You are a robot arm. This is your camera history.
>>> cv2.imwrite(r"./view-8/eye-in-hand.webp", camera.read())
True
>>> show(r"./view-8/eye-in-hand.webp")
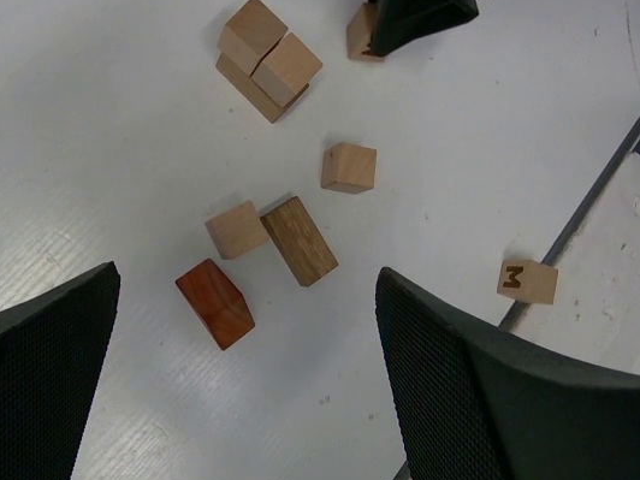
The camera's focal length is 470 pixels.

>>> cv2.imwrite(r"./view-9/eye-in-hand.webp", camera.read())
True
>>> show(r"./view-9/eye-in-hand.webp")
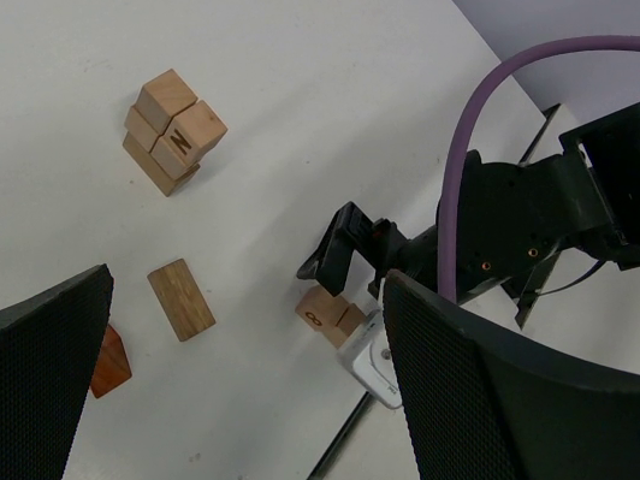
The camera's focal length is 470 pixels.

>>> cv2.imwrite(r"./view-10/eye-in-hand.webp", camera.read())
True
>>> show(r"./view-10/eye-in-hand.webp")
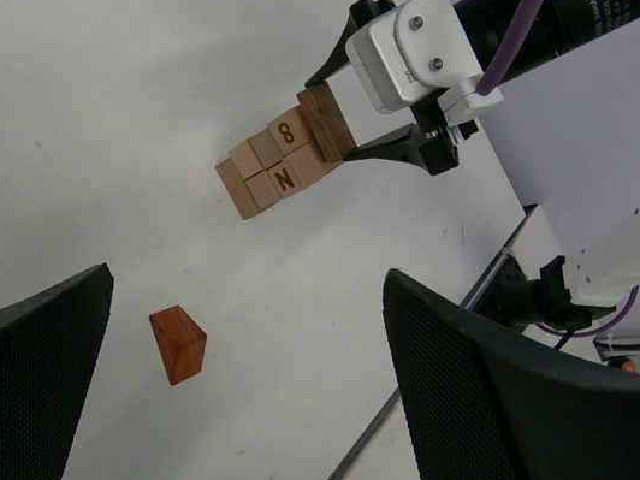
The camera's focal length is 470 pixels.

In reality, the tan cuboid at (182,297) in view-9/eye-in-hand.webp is 3.3 centimetres wide.
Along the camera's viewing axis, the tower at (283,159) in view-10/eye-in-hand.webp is 40.0 centimetres out.
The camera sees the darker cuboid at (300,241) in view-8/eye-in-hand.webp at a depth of 33.7 centimetres.
